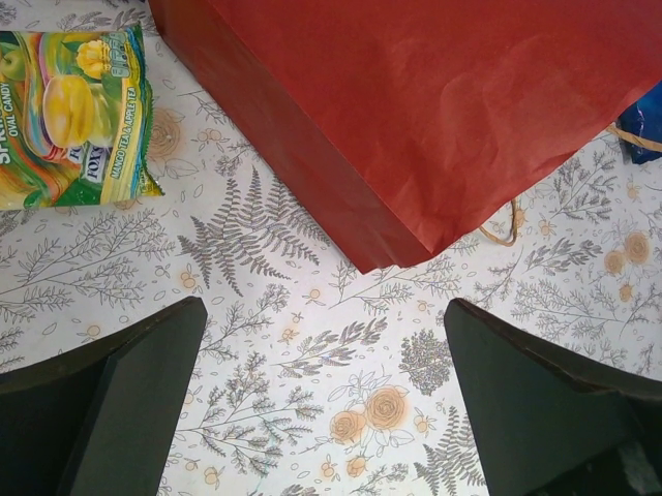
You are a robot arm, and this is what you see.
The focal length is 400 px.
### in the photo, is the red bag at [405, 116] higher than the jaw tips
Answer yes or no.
Yes.

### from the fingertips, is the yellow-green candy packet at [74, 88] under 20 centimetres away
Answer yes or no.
No.

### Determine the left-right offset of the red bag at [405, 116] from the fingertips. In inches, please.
right: 1.8

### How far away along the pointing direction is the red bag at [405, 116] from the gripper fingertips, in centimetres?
12.3

